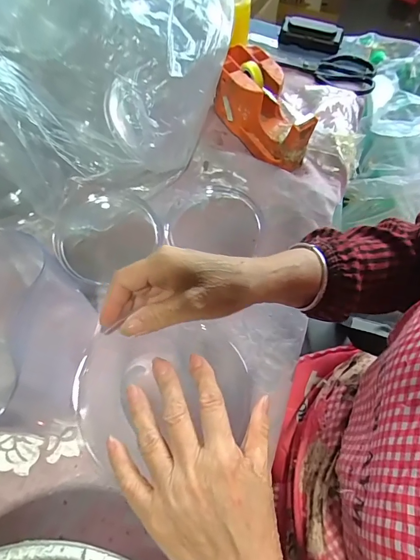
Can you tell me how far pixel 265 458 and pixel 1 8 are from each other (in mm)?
604

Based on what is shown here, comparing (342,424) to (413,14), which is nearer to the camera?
(342,424)

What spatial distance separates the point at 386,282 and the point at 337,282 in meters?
0.059

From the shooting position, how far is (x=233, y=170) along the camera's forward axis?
0.531 m

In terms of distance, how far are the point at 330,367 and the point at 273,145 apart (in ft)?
1.017

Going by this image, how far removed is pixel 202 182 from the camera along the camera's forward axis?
534mm

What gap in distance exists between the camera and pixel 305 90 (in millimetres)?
606

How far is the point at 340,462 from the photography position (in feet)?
1.030

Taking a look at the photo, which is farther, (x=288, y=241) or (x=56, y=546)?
(x=288, y=241)

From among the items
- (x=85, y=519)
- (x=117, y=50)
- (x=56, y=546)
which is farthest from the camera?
(x=117, y=50)

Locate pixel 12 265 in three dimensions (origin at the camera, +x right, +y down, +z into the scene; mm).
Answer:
(-168, -13, 331)

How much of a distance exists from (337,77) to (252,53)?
0.181 meters

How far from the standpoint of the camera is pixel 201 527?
22.1 cm

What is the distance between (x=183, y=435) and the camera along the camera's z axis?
23.9cm

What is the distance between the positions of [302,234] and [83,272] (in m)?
0.277

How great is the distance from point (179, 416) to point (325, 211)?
14.39 inches

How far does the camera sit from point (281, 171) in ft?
1.700

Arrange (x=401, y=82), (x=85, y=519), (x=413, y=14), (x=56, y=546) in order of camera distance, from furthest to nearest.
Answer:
1. (x=413, y=14)
2. (x=401, y=82)
3. (x=85, y=519)
4. (x=56, y=546)

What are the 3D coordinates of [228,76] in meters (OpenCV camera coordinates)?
(0.026, -0.273, 0.508)

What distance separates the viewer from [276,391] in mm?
417

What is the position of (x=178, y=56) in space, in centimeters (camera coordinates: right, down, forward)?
(-3.8, -26.8, 46.0)

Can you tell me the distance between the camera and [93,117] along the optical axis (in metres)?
0.530

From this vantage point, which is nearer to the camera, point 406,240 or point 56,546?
point 56,546
